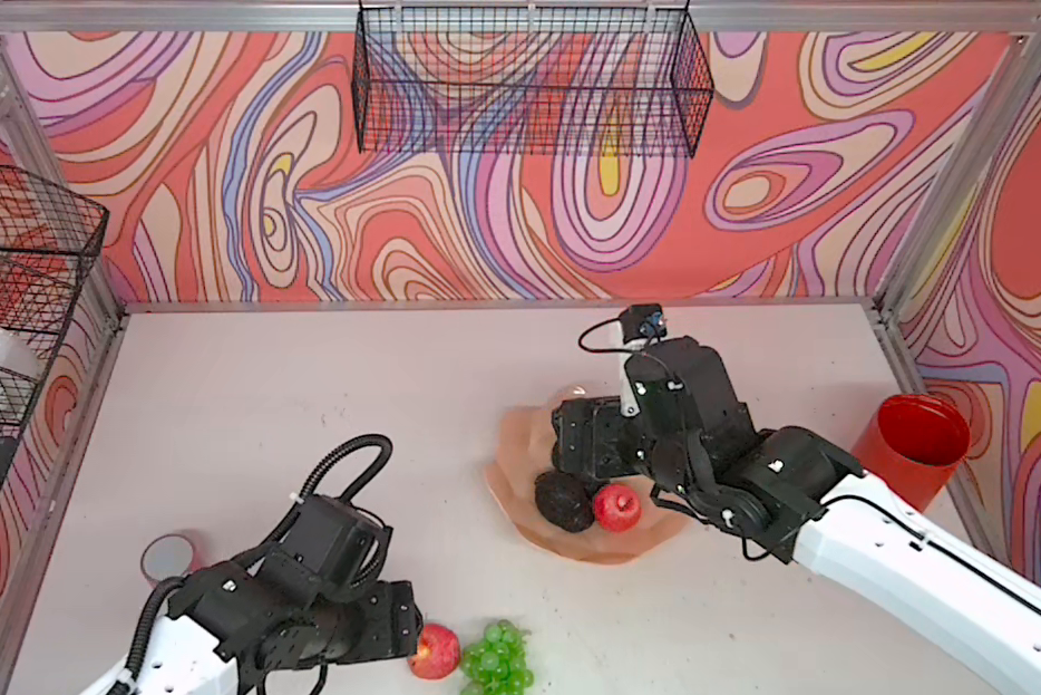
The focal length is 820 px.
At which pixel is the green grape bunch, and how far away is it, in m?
(495, 666), 0.822 m
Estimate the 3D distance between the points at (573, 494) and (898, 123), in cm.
65.2
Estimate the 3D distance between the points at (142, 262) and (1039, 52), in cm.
119.2
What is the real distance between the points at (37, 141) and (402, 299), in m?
0.53
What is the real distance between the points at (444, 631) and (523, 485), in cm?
21.4
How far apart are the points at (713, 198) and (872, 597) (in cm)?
76.0
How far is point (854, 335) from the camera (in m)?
1.23
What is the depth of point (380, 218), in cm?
116.6
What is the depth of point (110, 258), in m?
1.20
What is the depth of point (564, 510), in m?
0.95
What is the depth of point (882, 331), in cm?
124.8
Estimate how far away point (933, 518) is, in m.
0.99
